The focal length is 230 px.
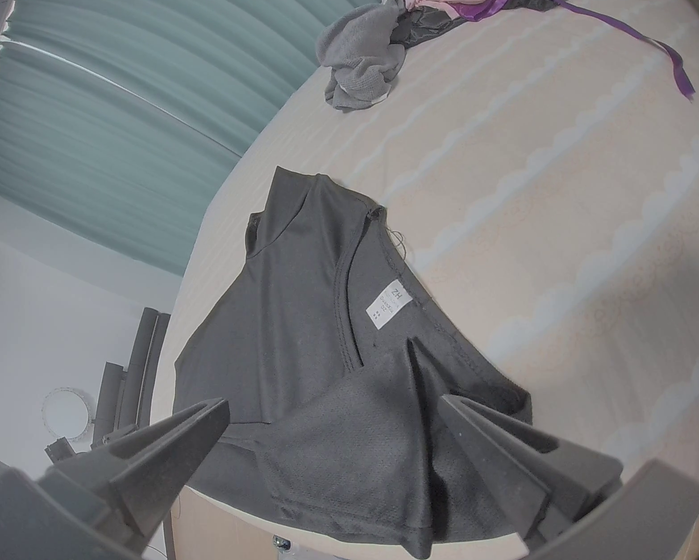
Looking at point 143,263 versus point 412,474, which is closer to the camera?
point 412,474

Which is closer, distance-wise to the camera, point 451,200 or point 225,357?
point 451,200

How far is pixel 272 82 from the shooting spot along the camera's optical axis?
1.104 meters

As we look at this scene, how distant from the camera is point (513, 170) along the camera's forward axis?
0.135m

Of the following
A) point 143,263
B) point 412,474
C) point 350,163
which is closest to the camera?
point 412,474

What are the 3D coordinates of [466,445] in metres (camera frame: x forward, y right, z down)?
(0.067, 0.043, 0.059)

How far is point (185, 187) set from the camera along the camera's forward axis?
4.961 ft

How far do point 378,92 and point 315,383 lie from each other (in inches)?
14.91

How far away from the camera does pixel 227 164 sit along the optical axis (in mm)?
1460

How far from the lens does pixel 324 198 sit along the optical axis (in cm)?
25.2

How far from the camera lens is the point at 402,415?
11.6 centimetres

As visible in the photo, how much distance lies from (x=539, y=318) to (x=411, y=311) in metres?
0.075

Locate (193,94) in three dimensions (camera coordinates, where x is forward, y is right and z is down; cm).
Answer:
(101.4, -94.1, -118.1)

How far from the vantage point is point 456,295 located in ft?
0.448

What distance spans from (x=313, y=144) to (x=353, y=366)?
15.64 inches

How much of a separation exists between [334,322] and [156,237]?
2512mm

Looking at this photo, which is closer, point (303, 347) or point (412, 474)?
point (412, 474)

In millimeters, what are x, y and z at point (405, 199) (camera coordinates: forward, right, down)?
(193, 49, -69)

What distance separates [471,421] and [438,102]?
285mm

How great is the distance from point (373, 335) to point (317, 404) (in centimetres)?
6.4

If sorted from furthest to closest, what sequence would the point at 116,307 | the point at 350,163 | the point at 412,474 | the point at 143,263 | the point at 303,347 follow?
the point at 143,263 → the point at 116,307 → the point at 350,163 → the point at 303,347 → the point at 412,474

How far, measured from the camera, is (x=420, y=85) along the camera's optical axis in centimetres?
24.4

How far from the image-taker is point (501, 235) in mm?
129
